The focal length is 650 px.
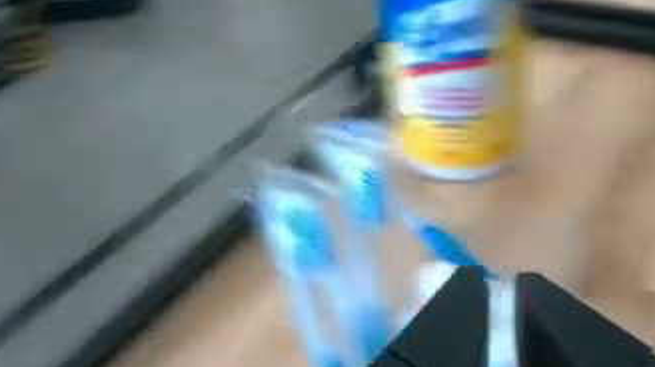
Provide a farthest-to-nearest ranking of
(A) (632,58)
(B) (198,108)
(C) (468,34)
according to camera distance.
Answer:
(B) (198,108) > (A) (632,58) > (C) (468,34)

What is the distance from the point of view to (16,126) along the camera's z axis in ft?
8.550

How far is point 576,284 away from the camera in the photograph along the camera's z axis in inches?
15.96

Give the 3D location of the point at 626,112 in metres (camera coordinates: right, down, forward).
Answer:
(0.268, -0.064, 0.548)

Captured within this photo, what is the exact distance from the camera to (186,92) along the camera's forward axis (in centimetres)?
262.7

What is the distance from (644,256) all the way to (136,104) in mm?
2409

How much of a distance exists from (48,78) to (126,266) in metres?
1.332

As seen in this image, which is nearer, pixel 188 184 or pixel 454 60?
pixel 454 60

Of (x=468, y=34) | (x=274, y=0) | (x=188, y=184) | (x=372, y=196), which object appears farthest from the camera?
(x=274, y=0)

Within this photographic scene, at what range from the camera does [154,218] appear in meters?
2.043

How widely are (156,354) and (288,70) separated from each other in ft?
7.480

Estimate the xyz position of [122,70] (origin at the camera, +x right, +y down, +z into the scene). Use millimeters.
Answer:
(-829, -468, 2861)

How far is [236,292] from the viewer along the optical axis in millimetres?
459

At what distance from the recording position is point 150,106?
258.1 cm

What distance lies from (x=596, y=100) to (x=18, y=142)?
235.1cm

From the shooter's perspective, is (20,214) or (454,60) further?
(20,214)

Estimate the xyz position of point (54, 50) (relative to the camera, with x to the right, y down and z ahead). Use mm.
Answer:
(-1182, -588, 3099)

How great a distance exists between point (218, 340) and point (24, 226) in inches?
73.77

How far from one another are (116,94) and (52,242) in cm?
84.3

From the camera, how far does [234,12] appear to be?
315.9cm

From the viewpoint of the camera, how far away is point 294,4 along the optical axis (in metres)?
3.155

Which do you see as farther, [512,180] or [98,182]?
[98,182]

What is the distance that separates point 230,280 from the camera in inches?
18.48
